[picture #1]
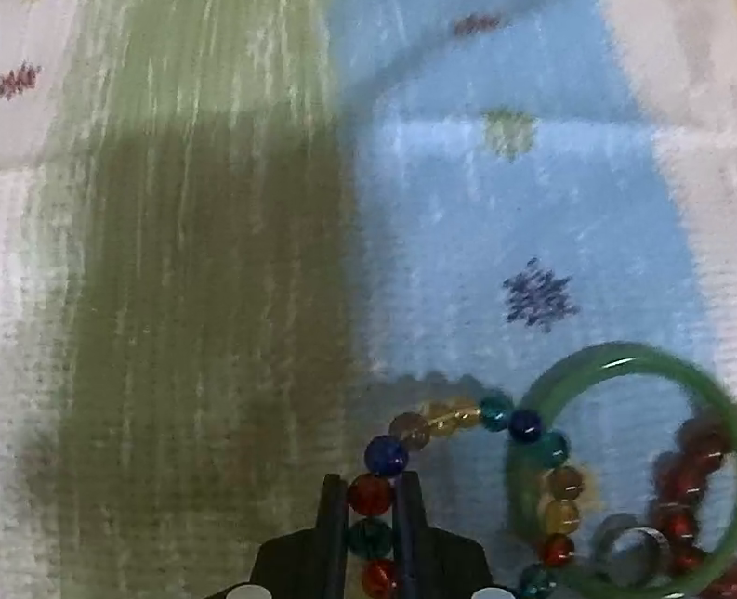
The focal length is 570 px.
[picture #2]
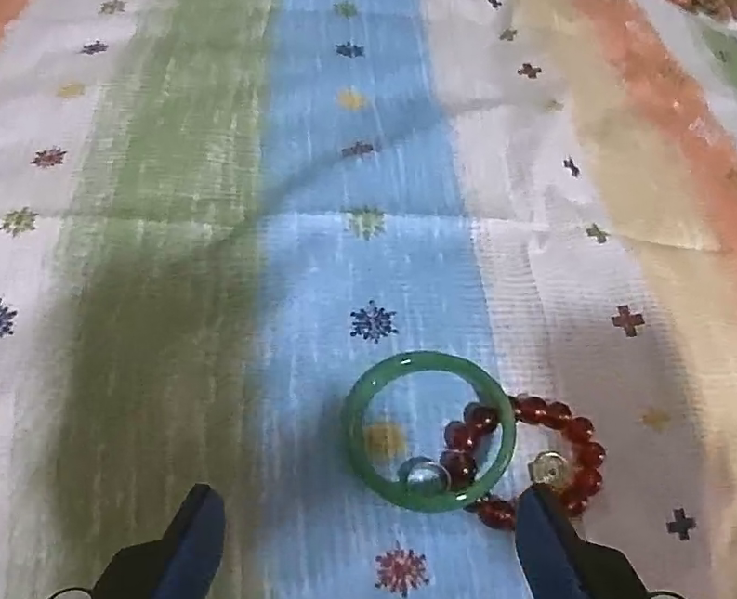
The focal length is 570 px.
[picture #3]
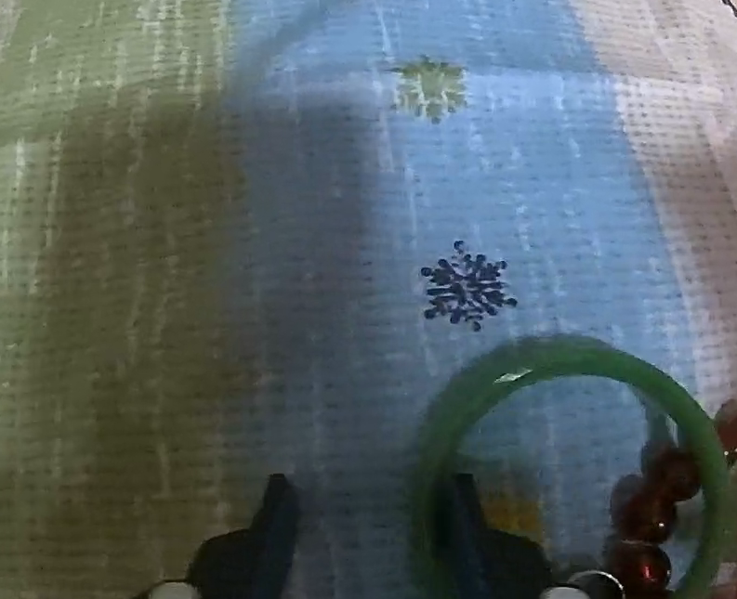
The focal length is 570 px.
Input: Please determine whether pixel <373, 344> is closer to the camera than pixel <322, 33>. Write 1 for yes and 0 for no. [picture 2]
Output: 1
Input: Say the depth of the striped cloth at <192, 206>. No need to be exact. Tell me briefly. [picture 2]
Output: Close to 0.29 metres.
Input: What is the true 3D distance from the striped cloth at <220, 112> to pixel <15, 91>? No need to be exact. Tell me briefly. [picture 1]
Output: Roughly 0.09 metres.
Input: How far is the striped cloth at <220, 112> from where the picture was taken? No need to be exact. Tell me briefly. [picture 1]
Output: Depth: 0.19 metres.
